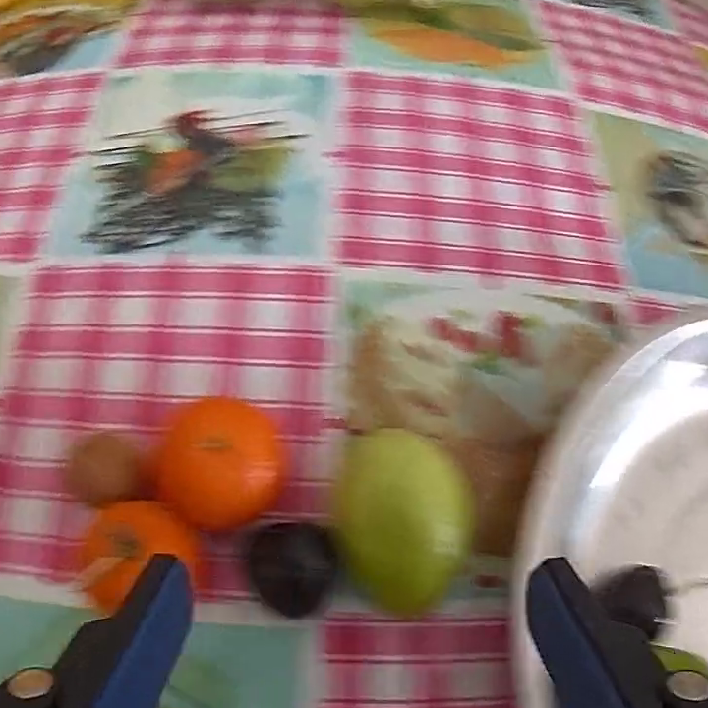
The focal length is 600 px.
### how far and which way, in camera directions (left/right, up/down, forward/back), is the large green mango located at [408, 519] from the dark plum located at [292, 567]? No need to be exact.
32 mm right / 15 mm up / 3 mm back.

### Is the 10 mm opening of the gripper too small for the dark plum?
Yes.

